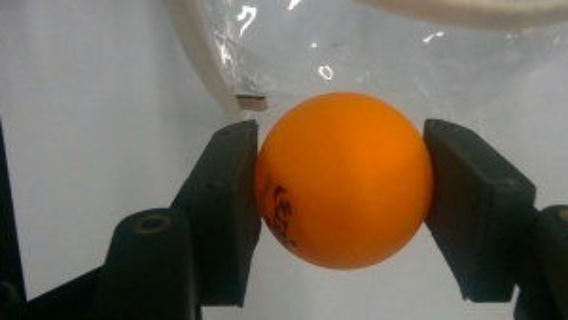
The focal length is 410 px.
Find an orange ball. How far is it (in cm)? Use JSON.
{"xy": [343, 167], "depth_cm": 8.1}
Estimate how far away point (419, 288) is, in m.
0.290
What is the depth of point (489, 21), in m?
0.086
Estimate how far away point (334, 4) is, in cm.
30.4
